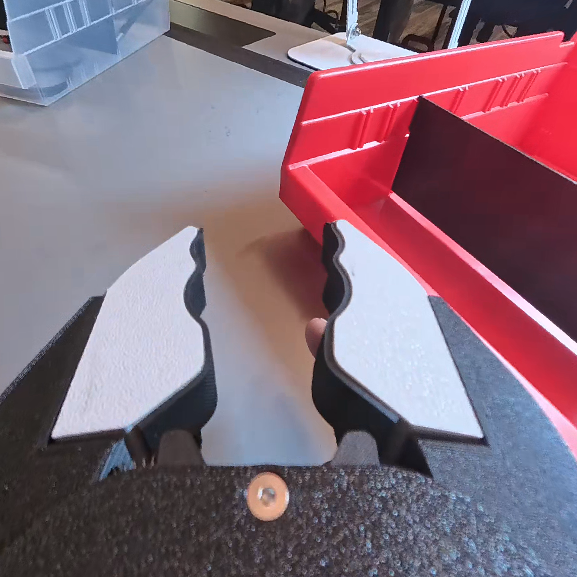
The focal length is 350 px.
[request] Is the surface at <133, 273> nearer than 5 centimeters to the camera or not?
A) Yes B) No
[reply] B)
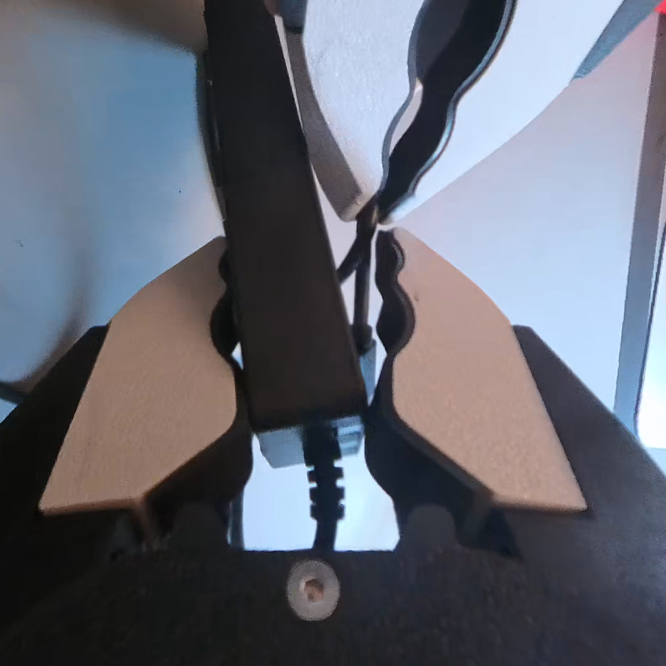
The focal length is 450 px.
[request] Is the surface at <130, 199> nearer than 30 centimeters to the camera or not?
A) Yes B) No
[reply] A)
